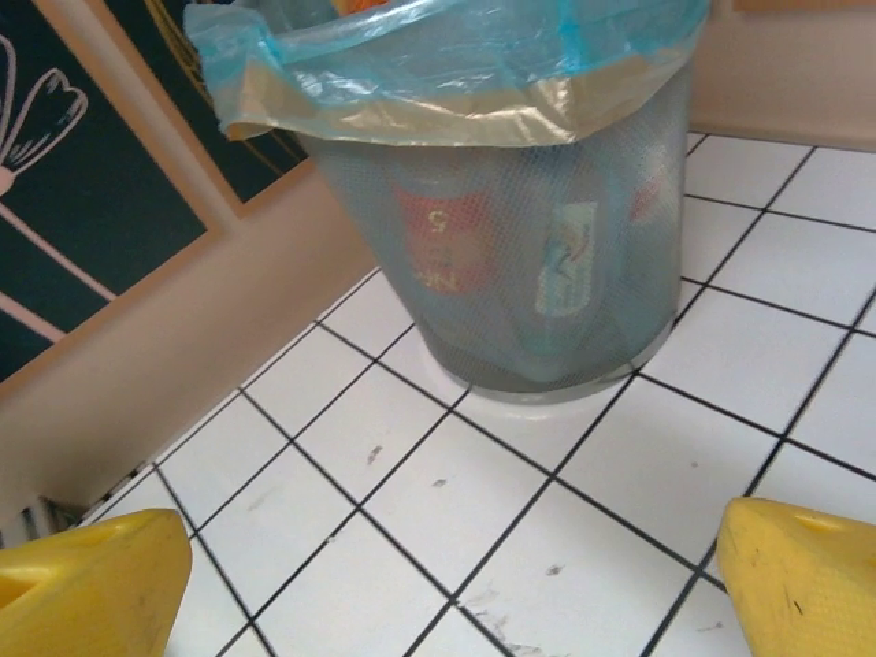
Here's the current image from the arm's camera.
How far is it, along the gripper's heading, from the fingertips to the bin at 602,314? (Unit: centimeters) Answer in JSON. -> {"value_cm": 24.8}
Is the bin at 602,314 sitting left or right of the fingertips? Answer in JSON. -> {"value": "right"}
